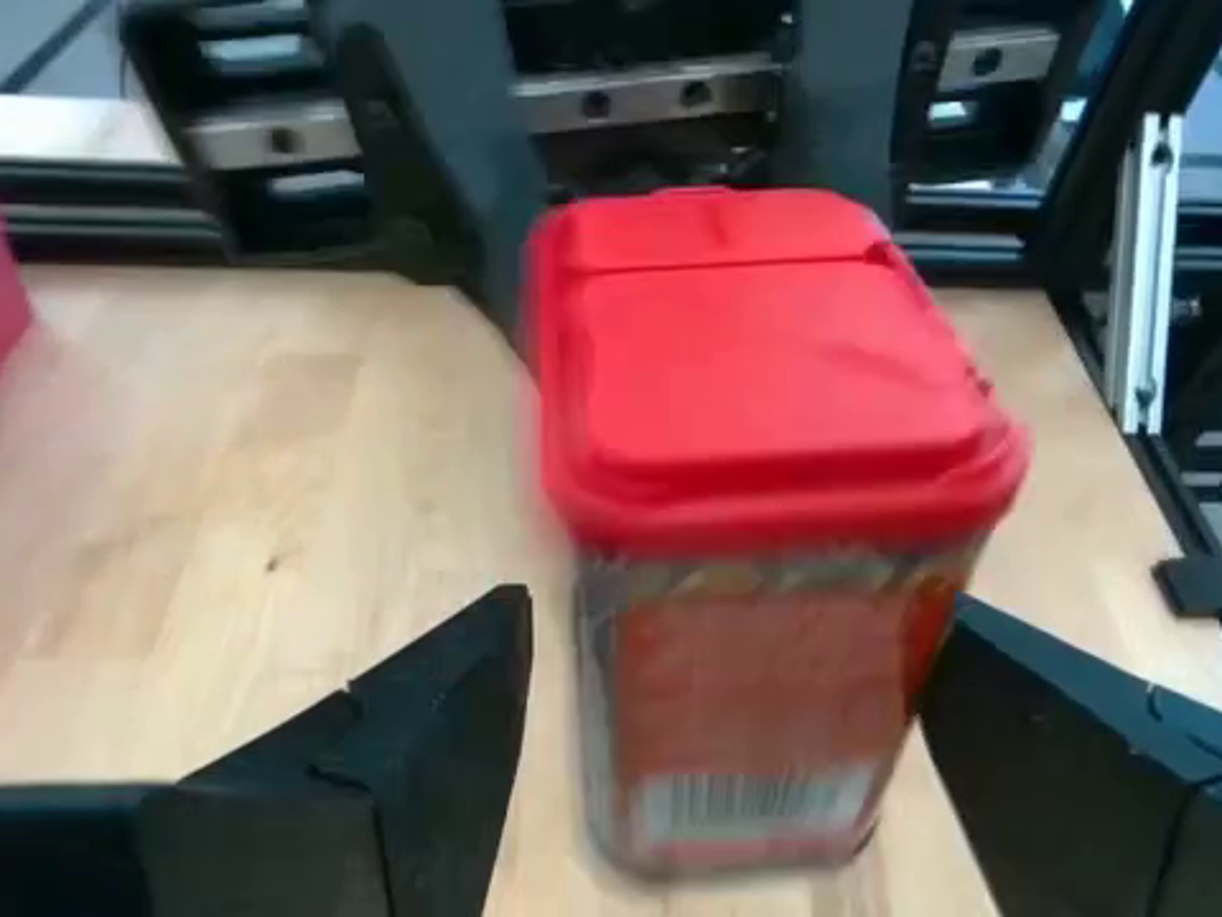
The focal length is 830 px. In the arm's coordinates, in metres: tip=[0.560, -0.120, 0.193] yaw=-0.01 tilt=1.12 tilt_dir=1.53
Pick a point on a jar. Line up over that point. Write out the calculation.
Jar: pixel (757, 510)
Spot straight below the gripper: (712, 610)
Gap right in the picture ≈ -0.003 m
Gap up in the picture ≈ -0.018 m (measured in the arm's xy plane; from this camera angle, the point appears above the landing spot)
Picture right, in the arm's axes = (cos(yaw), sin(yaw)) = (cos(-0.01), sin(-0.01)) = (1.000, -0.010)
Picture up, in the arm's axes = (-sin(yaw), cos(yaw)) = (0.010, 1.000)
Move = gap right × picture right + gap up × picture up = -0.003 × (1.000, -0.010) + (-0.018) × (0.010, 1.000) = (-0.003, -0.018) m
Target = tip + move = (0.560, -0.120) + (-0.003, -0.018) = (0.557, -0.138) m
Length of the move = √((-0.003)² + (-0.018)²) = 0.018 m
Lined up before moving (within 0.02 m)? 0.018 < 0.02, so yes
